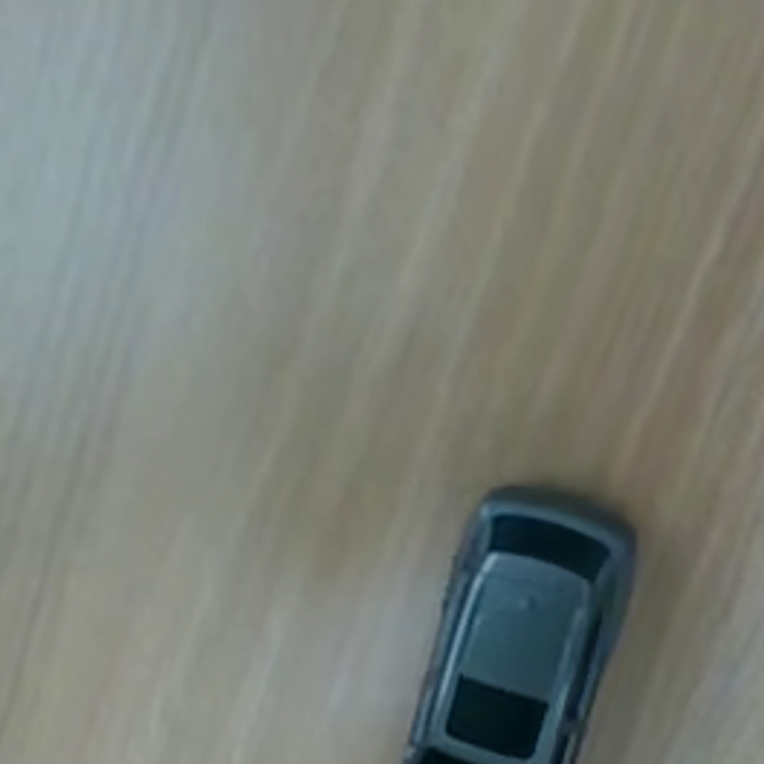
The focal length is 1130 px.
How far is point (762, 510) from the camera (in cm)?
17.6
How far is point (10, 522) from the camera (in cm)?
18.8
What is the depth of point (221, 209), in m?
0.172
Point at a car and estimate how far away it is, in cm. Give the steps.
Location: (513, 693)
Endpoints: (427, 674), (589, 716)
Apparent size = √((589 - 427)² + (716 - 674)²) = 167 px
Physical size ≈ 2.5 cm
Distance = focal length · physical size / apparent size = 1130 · 2.5 / 167 = 16.9 cm
